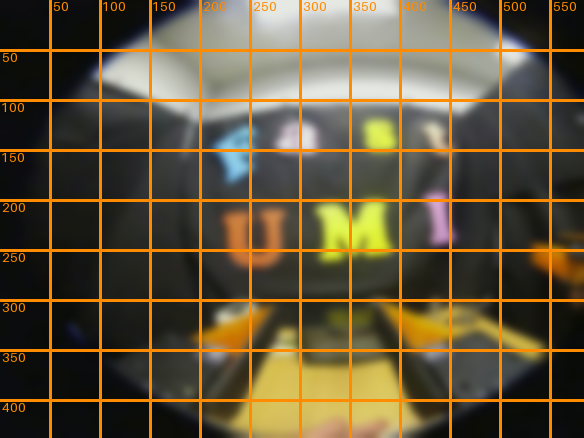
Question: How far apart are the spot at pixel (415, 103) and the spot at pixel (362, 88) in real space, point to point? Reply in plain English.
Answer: The Euclidean distance from the spot at pixel (415, 103) to the spot at pixel (362, 88) measures 506 millimeters.

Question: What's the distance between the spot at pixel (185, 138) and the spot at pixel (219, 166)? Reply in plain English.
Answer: Taking depth into account, the spot at pixel (185, 138) and the spot at pixel (219, 166) are 331 millimeters apart.

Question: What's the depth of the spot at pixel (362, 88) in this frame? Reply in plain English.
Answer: The camera is separated from the spot at pixel (362, 88) by 1209 millimeters.

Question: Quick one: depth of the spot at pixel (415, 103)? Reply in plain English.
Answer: The camera is separated from the spot at pixel (415, 103) by 935 millimeters.

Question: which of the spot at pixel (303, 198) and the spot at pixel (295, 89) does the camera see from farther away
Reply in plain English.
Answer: Checking the spot at pixel (303, 198) against the spot at pixel (295, 89), the farther from the camera turns out to be the spot at pixel (295, 89).

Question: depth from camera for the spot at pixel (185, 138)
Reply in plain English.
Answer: Along the camera's viewing axis, the spot at pixel (185, 138) is 940 millimeters out.

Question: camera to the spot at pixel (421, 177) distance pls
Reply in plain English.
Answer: The range from the camera to the spot at pixel (421, 177) is 821 millimeters.

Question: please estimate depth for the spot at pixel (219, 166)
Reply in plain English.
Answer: The distance from the camera to the spot at pixel (219, 166) comes out to 1006 millimeters.

